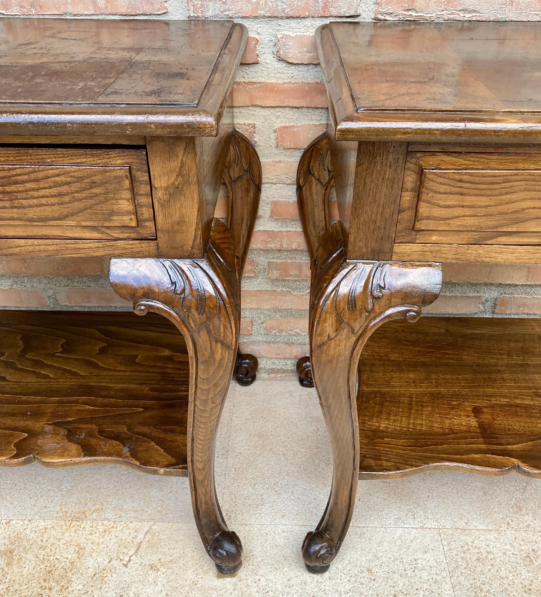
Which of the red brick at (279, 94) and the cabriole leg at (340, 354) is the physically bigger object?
The cabriole leg

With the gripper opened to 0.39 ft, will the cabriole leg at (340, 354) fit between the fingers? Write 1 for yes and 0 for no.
0

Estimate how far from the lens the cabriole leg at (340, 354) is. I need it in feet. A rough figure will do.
5 ft

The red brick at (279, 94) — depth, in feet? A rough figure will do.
6 ft

